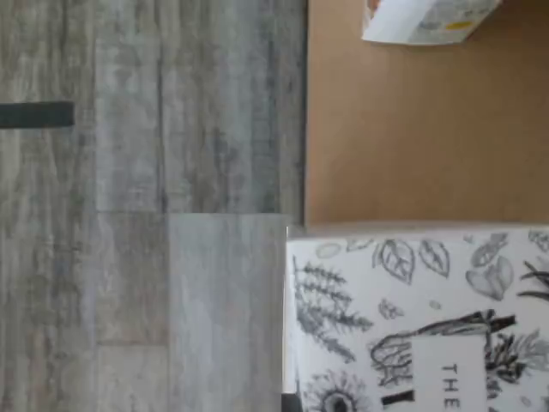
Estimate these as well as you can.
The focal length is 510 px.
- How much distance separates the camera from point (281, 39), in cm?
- 38.0 cm.
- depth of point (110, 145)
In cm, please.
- 38.1 cm.
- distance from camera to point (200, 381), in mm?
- 382 mm.
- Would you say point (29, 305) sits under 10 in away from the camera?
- No.
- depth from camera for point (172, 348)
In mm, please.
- 382 mm.
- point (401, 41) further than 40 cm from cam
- No.
